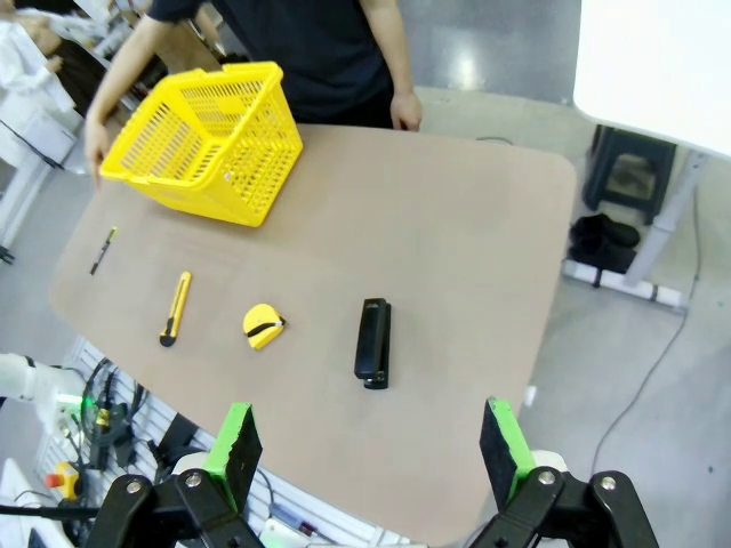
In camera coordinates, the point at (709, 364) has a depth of 110.5 cm.
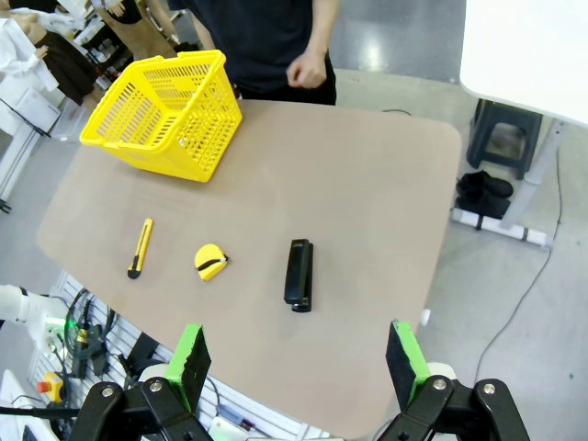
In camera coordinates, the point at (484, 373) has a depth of 114.2 cm.
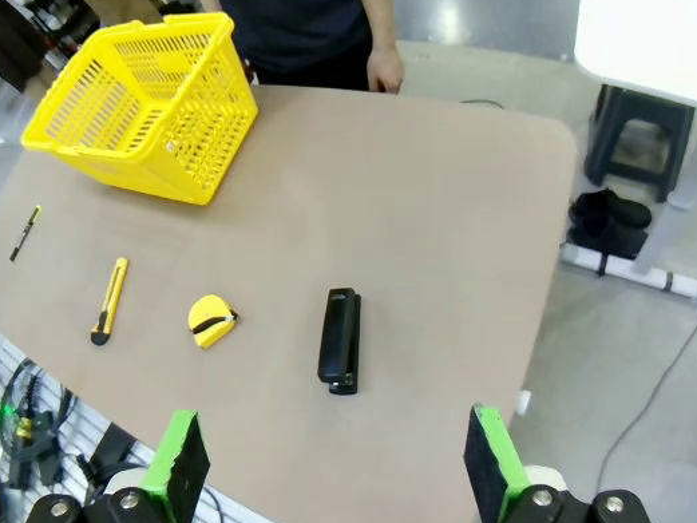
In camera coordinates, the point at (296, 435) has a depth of 53.7 cm.
